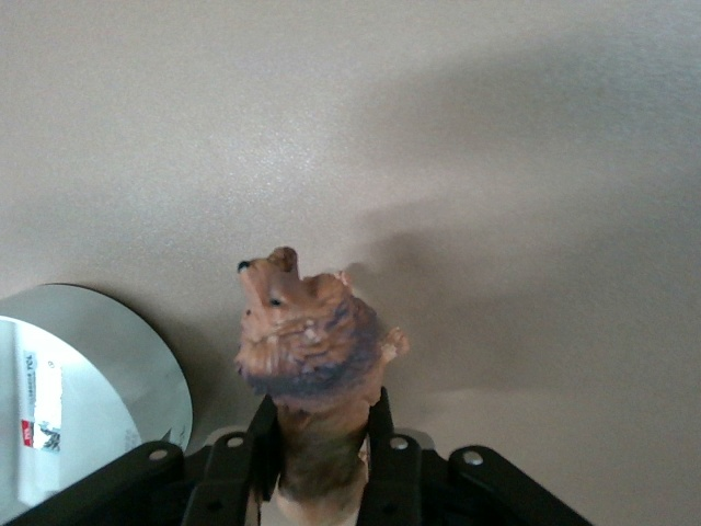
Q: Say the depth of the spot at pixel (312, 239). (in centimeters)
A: The camera is 17.4 centimeters from the spot at pixel (312, 239).
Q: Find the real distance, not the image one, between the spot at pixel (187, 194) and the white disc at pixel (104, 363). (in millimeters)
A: Somewhere around 76 millimeters.
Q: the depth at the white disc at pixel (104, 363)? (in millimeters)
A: Its depth is about 169 millimeters.
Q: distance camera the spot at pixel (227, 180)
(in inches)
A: Maybe 6.8 inches.
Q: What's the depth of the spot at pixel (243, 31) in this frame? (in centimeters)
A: About 15.6 centimeters.
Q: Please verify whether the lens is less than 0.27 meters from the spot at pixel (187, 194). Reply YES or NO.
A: YES
